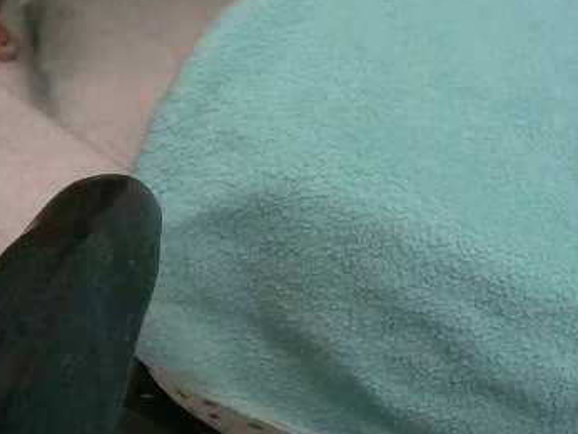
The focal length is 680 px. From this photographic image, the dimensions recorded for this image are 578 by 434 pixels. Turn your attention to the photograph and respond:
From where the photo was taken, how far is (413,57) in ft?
0.797

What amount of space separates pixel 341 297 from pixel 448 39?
111mm

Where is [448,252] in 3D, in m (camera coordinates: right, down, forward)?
(0.049, 0.011, 0.203)

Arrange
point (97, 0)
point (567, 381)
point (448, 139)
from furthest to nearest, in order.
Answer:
point (97, 0), point (448, 139), point (567, 381)

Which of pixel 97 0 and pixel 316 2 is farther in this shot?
pixel 97 0

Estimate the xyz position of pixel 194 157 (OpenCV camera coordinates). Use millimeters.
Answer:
(-29, -18, 211)

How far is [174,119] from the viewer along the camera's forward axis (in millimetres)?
214

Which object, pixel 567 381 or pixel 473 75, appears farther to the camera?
pixel 473 75

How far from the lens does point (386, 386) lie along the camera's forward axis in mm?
217

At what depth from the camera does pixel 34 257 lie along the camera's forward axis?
74 millimetres

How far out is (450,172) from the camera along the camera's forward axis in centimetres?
21.7

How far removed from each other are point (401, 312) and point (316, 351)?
0.032 metres

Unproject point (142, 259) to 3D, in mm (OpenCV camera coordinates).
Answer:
(-20, 6, 98)

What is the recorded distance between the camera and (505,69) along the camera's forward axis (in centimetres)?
25.0

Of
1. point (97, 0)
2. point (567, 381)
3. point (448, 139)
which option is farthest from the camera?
point (97, 0)

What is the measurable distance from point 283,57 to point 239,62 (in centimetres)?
1.5

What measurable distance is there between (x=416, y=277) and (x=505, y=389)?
1.74 inches

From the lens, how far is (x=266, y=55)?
22.8 cm

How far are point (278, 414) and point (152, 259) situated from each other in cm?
15.1

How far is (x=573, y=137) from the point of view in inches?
9.31

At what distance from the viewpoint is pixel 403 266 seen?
0.204 meters

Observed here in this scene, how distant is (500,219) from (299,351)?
7.7 centimetres
